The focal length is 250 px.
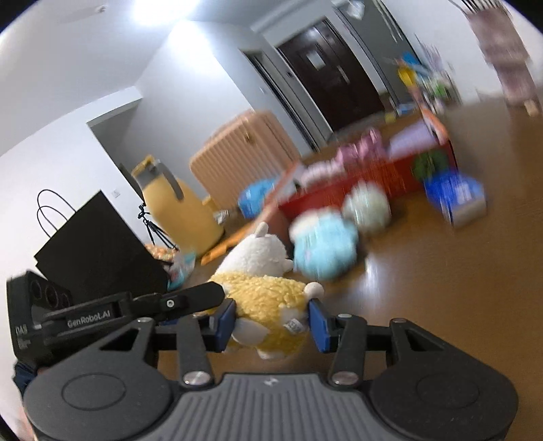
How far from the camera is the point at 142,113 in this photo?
123.44 inches

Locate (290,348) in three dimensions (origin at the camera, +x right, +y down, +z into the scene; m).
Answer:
(0.011, 0.060, 0.139)

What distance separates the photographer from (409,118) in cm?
42.1

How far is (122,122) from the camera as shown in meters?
3.360

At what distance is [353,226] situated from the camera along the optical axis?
310mm

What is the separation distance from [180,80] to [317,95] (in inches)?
104.76

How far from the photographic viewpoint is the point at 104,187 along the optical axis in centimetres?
244.8

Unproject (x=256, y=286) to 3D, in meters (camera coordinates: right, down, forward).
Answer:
(-0.009, 0.024, 0.147)

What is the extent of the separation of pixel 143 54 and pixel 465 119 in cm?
358.0

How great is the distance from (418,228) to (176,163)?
12.756 ft

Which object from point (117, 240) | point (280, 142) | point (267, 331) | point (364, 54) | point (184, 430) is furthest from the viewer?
point (364, 54)

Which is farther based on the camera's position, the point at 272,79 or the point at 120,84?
the point at 272,79

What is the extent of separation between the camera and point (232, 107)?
2.714m

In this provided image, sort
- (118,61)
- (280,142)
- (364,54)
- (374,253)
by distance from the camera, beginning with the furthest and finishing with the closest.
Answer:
(364,54)
(118,61)
(280,142)
(374,253)

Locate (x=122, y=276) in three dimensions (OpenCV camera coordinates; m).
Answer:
(-0.378, 0.079, 0.554)

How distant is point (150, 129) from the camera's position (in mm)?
3306

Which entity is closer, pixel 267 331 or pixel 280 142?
pixel 267 331

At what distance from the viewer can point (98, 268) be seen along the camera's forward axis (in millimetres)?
511

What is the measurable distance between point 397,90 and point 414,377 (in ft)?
10.613

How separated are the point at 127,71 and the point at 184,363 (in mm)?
3834

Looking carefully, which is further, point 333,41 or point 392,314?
point 333,41

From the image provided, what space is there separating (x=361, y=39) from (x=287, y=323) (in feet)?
10.522

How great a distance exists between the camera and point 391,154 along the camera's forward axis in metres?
0.419
